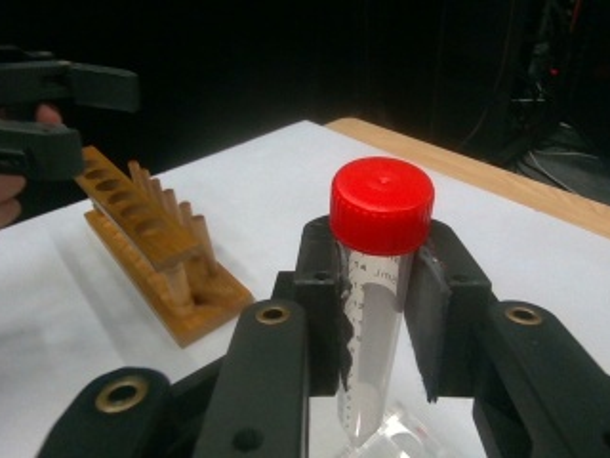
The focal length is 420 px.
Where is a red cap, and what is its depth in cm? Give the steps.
Pixel: (382, 189)
Edge pixels: (330, 206), (431, 206)
Span in the image = 431 − 330 = 101 px
Physical span ≈ 1.8 cm
Distance from the camera = focal length × physical span ÷ span in the image = 420 × 1.8 ÷ 101 = 7.5 cm
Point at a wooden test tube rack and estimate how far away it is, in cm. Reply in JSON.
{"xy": [153, 233], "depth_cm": 30.2}
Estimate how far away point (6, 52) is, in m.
0.246
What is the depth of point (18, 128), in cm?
17.6
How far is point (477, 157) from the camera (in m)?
1.643
